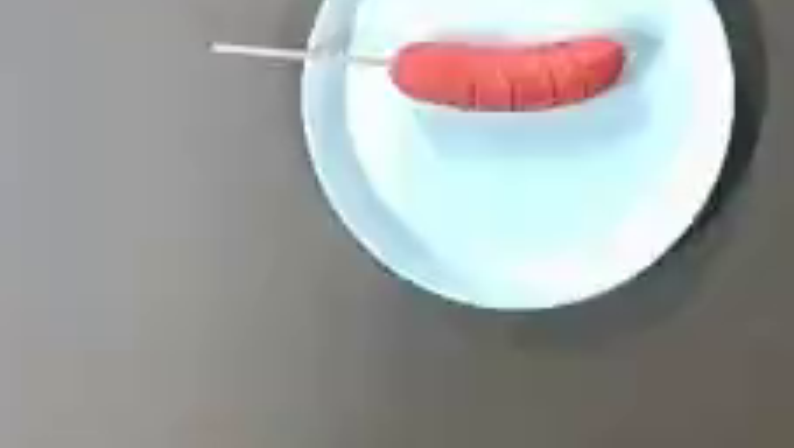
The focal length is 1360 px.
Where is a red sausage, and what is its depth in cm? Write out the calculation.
Pixel: (456, 75)
Edge pixels: (393, 80), (621, 71)
Apparent span = √((621 - 393)² + (80 - 71)²) = 228 px
True span ≈ 9.5 cm
Distance from the camera = focal length · true span / apparent span = 1360 · 9.5 / 228 = 56.7 cm
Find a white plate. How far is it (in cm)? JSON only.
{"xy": [494, 211], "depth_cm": 60.1}
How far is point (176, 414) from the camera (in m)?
0.621
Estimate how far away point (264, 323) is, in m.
0.614
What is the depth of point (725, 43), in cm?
57.5
